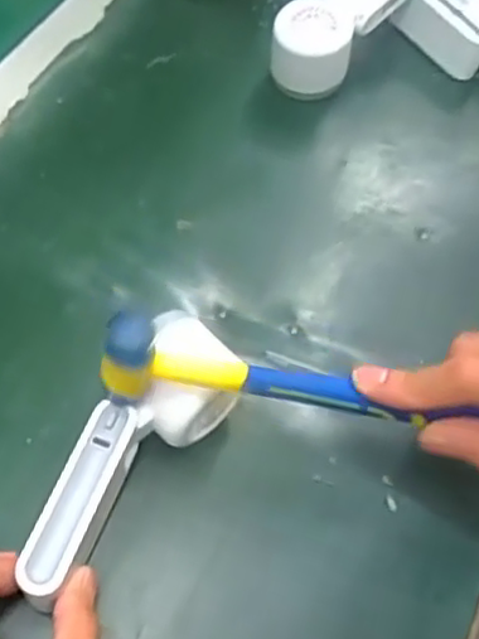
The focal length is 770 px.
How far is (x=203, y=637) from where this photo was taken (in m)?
0.369

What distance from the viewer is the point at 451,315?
497mm

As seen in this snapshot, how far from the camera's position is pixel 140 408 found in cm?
39.3

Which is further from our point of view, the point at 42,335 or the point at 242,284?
the point at 242,284

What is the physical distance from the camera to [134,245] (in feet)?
1.640

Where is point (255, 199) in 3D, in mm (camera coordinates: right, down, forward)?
(9, -83, 541)

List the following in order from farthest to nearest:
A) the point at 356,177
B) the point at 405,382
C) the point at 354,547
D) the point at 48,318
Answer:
the point at 356,177 > the point at 48,318 > the point at 354,547 > the point at 405,382

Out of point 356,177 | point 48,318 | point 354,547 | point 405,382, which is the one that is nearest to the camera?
point 405,382

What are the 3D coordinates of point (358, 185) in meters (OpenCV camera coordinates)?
(0.081, -0.094, 0.557)

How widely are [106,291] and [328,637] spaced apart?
0.232m

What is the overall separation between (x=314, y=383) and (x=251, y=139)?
267 mm

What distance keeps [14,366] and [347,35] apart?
1.125 ft

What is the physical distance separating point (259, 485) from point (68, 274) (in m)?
0.176

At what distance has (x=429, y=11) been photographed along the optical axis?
2.087ft

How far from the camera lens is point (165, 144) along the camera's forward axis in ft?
1.849

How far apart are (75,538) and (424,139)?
1.329 ft

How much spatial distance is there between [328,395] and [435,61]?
15.46 inches

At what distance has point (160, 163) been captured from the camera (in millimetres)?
548

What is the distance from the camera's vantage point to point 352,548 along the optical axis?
1.338ft

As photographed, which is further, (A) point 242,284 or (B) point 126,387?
(A) point 242,284

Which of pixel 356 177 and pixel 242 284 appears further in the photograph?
pixel 356 177

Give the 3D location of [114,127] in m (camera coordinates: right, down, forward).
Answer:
(-0.094, -0.141, 0.559)

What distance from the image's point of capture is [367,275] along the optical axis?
51.4cm
